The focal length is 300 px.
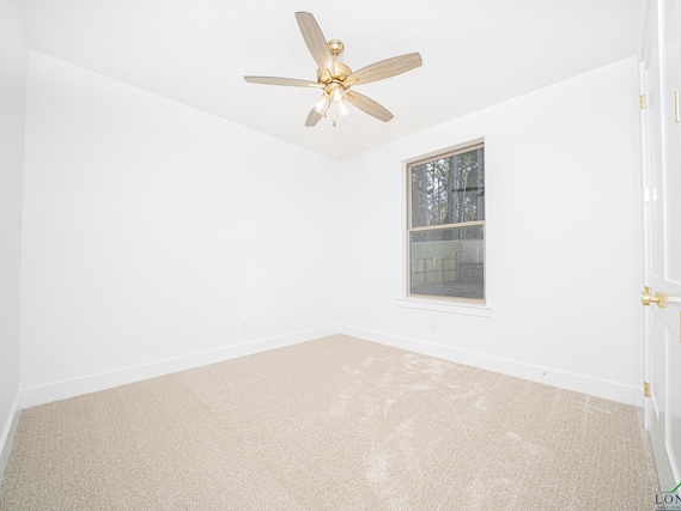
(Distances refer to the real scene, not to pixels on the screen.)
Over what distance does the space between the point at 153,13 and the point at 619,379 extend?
415cm

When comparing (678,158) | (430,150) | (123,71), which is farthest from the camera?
(430,150)

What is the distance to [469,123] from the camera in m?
3.17

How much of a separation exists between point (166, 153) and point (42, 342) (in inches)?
73.8

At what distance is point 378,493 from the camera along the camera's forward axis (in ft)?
4.56

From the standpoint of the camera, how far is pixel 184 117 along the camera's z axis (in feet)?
10.4

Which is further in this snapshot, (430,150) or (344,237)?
(344,237)

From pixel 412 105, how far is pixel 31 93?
3.12 m

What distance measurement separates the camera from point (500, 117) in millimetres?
2930

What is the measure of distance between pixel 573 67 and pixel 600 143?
0.65 m

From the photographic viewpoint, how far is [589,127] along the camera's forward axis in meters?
2.41

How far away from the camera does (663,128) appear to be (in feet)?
4.11

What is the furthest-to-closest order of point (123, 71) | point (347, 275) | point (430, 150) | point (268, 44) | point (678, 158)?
point (347, 275) > point (430, 150) > point (123, 71) > point (268, 44) > point (678, 158)

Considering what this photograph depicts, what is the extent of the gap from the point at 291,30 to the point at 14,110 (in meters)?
1.87

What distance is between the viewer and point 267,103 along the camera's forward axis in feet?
10.0

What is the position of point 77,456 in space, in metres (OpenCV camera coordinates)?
(-1.44, 1.10, 1.73)

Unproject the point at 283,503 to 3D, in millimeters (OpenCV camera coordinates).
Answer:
(-250, 1095, 1356)

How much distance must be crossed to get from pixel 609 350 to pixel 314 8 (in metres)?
3.21

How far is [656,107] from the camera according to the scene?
4.65 ft

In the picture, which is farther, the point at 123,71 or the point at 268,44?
the point at 123,71

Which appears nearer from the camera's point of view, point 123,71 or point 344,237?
point 123,71

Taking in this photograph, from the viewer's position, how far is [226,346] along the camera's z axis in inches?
134

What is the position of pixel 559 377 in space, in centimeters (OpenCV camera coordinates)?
(186, 103, 250)
